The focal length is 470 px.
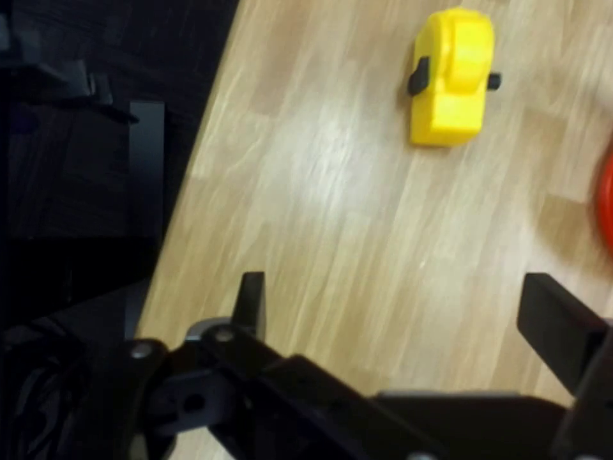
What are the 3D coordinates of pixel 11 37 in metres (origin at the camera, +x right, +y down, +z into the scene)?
(-0.140, -0.092, 0.223)

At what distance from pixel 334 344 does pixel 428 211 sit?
9.6 cm

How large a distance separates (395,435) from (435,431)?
15 millimetres

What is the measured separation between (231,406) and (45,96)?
0.276 meters

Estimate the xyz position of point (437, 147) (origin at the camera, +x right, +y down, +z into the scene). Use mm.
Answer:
(77, -49, 275)

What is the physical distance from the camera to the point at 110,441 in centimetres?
8.2

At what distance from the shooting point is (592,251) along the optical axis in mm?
282

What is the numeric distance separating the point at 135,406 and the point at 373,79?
0.230 metres

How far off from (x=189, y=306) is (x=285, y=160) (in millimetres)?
100

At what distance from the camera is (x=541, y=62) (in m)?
0.277

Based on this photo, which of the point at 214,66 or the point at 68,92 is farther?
the point at 214,66

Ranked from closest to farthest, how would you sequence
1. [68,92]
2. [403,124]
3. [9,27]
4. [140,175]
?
[9,27]
[403,124]
[68,92]
[140,175]

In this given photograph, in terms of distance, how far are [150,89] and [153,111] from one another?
86mm

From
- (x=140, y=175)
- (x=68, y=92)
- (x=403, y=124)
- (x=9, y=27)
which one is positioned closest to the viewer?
(x=9, y=27)

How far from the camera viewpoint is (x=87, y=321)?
40.59 inches

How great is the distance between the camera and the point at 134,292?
40.13 inches

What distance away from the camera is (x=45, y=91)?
304 mm

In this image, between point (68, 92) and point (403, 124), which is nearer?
point (403, 124)

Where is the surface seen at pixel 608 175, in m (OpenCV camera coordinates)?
(0.175, -0.032, 0.271)

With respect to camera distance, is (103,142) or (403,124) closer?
(403,124)

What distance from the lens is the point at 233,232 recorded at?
0.268m

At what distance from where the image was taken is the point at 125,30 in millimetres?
1059

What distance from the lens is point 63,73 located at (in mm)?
308
